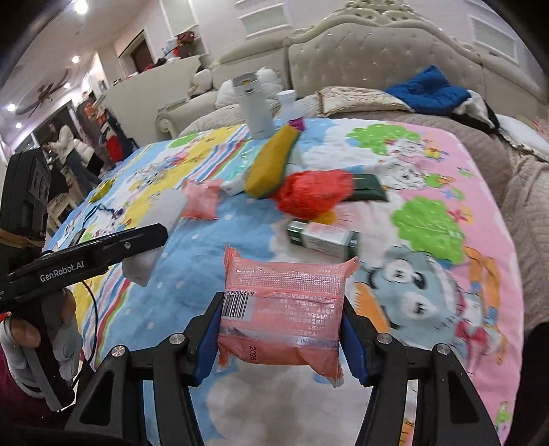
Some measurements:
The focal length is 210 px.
Question: How far off is the point at (228, 97) from whoever took this picture?
Answer: Approximately 1491 mm

Question: what is distance of the point at (241, 179) to the camera
Answer: Approximately 279 mm

Question: Is the point at (305, 210) further back in the scene than the point at (370, 273)?
Answer: Yes

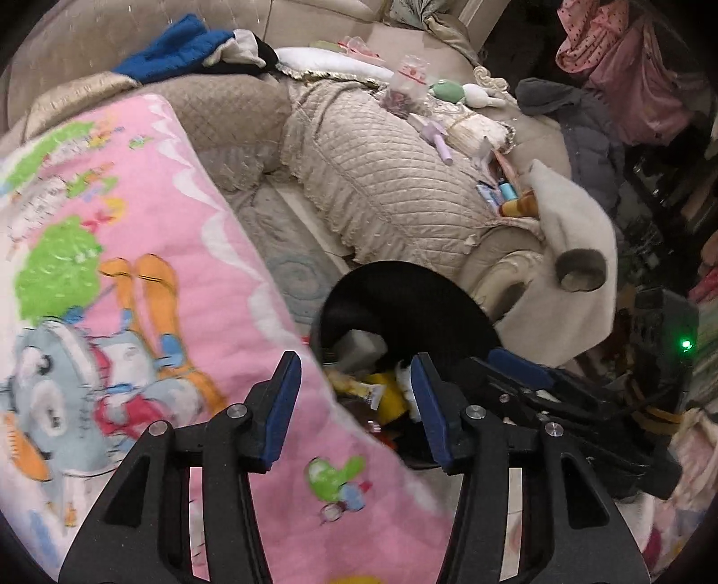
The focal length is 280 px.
Question: How far off is the point at (388, 312) from whoever took this picture?
Answer: Approximately 336 mm

Question: what is distance of the point at (450, 104) to the camera
Answer: Approximately 903 mm

Question: Is the point at (263, 270) further back in the scene than the point at (497, 215)?
Answer: No

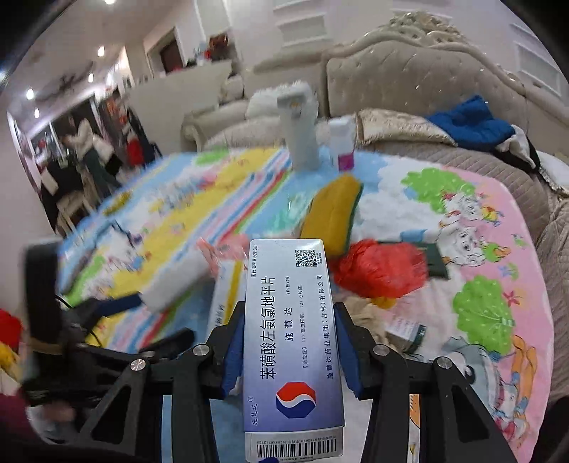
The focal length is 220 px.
Question: How far off is the point at (153, 193) from whoever took this picture?
Answer: Approximately 533 mm

Question: what is distance of the point at (238, 247) to the camera
Answer: Approximately 260 mm

Question: Is the point at (191, 82) further back in the scene than the point at (389, 227)?
Answer: Yes

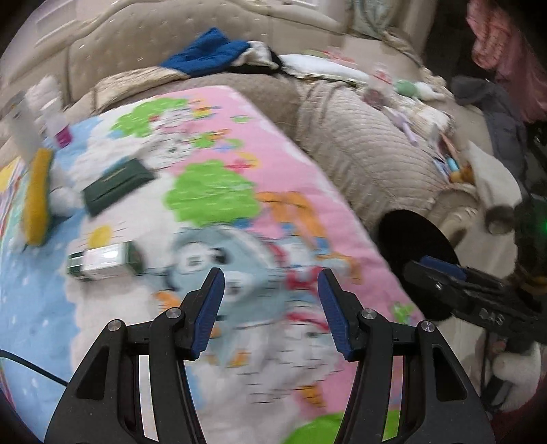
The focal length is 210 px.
Question: How far off is the point at (378, 108) from whoever took this picture?
Answer: Approximately 908 mm

Question: what is distance of the point at (351, 324) to the camera
Answer: Approximately 72 mm

Question: Is the point at (312, 45) further back in the scene than the point at (261, 261)?
Answer: Yes

